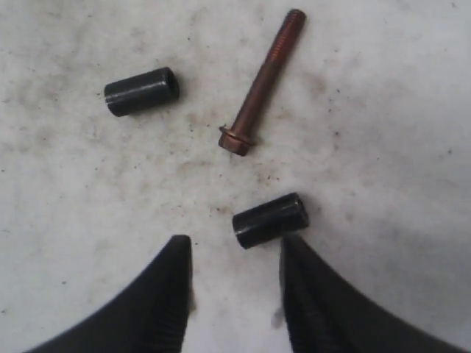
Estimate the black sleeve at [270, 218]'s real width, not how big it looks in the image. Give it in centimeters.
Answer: 1.7 cm.
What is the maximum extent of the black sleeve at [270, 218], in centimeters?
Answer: 3.6 cm.
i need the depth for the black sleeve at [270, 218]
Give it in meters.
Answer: 0.170 m.
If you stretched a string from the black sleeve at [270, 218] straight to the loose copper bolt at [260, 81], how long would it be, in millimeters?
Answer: 66 mm.
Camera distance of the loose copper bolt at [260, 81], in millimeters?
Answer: 173 mm.
